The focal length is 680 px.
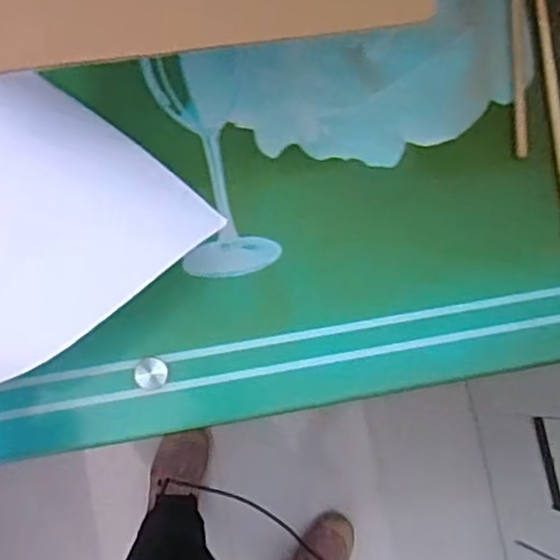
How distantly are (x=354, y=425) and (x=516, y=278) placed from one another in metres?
1.584

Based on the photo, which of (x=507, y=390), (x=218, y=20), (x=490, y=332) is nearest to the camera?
(x=218, y=20)

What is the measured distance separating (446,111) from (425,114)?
0.018m

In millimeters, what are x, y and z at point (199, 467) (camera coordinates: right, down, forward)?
(-140, 330, 1170)

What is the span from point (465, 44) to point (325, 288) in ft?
0.784

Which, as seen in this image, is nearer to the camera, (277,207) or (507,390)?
(277,207)

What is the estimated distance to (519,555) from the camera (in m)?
1.132

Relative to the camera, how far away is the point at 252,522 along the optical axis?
1.213 metres

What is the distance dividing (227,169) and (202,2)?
0.494 feet

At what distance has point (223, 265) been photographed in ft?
1.770

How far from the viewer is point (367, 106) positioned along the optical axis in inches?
22.74

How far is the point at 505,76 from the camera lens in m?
0.587

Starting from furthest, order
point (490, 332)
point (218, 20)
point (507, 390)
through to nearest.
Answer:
point (507, 390)
point (490, 332)
point (218, 20)

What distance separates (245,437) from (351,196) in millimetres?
1619

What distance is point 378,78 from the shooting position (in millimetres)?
581

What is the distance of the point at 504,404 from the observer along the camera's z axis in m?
1.105

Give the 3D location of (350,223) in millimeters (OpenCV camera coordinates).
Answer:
(59, -46, 573)

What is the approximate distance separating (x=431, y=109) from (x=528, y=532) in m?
0.796

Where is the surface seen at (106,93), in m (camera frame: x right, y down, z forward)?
(-0.136, -0.146, 0.541)

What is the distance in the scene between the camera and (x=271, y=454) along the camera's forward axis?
2.086 meters

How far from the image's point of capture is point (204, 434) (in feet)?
3.928

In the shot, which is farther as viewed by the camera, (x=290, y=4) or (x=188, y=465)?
(x=188, y=465)

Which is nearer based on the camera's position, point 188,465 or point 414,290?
point 414,290
